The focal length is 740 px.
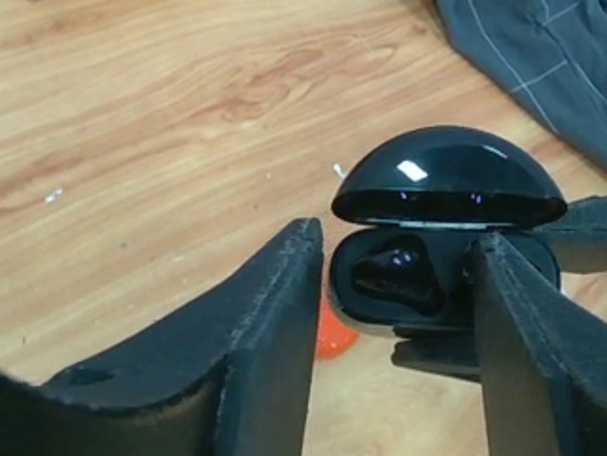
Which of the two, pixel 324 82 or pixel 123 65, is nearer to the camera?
pixel 123 65

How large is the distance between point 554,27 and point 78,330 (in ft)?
1.188

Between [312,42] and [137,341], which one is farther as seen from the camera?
[312,42]

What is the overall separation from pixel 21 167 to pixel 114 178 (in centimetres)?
4.3

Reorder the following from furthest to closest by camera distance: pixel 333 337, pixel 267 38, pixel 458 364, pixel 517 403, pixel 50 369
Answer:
pixel 267 38
pixel 333 337
pixel 50 369
pixel 458 364
pixel 517 403

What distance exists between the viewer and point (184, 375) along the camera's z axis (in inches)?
3.09

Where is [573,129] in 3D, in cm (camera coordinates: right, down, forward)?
(18.3, -6.6, 48.0)

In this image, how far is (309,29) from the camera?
46.1 centimetres

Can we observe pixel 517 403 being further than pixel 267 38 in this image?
No

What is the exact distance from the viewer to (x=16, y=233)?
36.1 centimetres

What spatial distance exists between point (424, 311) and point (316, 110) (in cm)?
30.4

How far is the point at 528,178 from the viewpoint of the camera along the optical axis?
144mm

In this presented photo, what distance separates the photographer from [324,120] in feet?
1.437

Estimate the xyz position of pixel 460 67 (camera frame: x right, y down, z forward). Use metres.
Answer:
(0.107, -0.109, 0.489)

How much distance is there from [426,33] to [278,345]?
424mm

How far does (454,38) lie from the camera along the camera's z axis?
1.595ft

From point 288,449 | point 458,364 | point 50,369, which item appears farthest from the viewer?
point 50,369

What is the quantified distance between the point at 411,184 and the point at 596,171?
394 millimetres

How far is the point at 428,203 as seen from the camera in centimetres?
14.4

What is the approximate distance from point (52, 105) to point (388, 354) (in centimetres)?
21.6

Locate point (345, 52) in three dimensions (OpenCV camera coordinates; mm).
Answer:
(27, -112, 462)

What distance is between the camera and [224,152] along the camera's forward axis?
16.12 inches

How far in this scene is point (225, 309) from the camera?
0.336 feet
